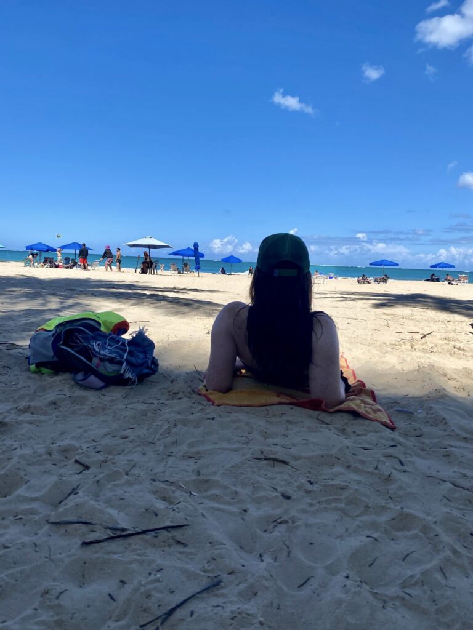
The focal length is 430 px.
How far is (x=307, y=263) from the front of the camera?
2.67 m

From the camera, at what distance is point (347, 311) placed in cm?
870

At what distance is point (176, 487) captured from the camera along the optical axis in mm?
1911

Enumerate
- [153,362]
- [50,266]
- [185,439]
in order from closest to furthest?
[185,439], [153,362], [50,266]

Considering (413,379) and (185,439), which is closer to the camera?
(185,439)

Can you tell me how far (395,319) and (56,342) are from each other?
573cm

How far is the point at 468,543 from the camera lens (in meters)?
1.64

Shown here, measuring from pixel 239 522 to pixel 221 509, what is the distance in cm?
11

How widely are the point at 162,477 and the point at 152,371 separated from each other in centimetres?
168

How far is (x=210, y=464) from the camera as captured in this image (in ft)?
6.98

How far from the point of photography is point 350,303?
416 inches

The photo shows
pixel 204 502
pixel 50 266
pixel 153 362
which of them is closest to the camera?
pixel 204 502

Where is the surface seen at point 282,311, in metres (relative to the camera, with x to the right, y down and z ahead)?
(0.28, -0.02, 2.66)

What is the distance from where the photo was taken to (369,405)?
291 cm

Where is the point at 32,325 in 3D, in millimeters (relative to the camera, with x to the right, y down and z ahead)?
(-2559, 127, 5379)

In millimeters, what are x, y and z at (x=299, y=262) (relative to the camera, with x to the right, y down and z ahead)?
(380, -320, 2605)

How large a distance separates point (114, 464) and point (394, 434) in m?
1.65

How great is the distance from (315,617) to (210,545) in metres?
0.43

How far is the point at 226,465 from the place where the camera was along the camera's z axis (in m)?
2.12

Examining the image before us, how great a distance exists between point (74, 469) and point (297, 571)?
45.1 inches

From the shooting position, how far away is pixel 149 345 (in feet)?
12.3

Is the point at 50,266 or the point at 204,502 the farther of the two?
the point at 50,266

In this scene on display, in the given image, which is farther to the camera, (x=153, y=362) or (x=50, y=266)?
(x=50, y=266)
